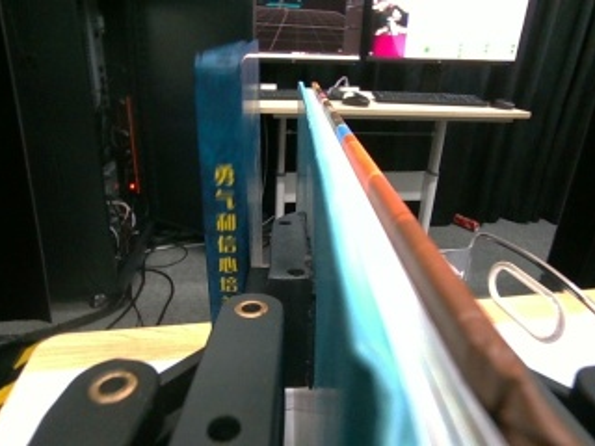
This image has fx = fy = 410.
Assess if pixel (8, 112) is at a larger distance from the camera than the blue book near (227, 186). Yes
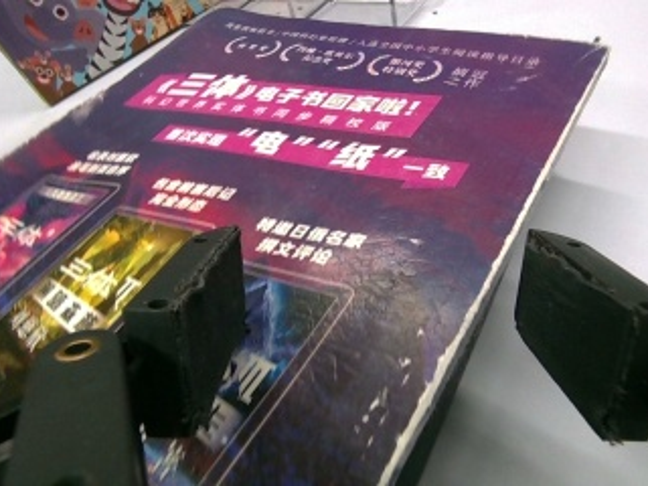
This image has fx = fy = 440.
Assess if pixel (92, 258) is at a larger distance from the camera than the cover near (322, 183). Yes
